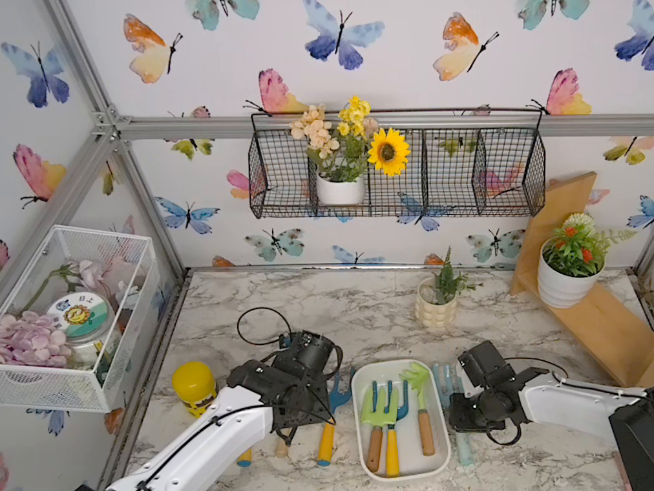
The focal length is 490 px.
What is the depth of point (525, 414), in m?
0.697
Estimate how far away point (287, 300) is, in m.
1.178
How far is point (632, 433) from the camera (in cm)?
49.7
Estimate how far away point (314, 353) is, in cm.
67.0
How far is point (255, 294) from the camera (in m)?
1.191
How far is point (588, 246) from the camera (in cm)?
94.0
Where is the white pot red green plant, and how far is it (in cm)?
(569, 268), 96.7 cm
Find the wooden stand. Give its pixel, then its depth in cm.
(611, 328), 103.3 cm
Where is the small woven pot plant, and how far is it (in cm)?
(436, 297), 104.4 cm
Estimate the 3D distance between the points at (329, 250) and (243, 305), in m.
0.254
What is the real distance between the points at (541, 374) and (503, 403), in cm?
7.0
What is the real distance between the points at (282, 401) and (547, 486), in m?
0.562
